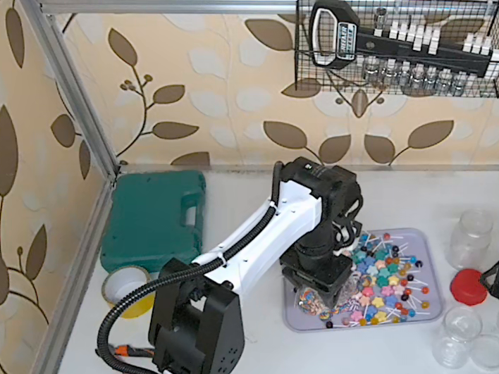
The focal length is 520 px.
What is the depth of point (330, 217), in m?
0.697
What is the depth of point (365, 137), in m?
1.199
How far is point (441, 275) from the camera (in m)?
1.037
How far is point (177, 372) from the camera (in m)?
0.591
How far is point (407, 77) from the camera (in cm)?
90.3
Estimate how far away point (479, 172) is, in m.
1.221
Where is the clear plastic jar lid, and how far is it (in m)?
(488, 351), 0.950 m
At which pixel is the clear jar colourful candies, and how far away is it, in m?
(462, 325), 0.861 m
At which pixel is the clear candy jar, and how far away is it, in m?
(470, 239), 0.975 m
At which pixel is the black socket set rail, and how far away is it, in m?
(337, 34), 0.867 m
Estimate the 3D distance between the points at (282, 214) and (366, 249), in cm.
47.0
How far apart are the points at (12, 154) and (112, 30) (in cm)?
29.8
